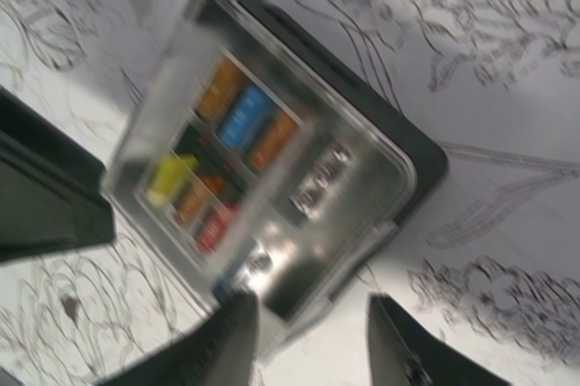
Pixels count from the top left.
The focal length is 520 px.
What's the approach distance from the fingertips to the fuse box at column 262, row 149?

0.035 m

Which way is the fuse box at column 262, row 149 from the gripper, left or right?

Left

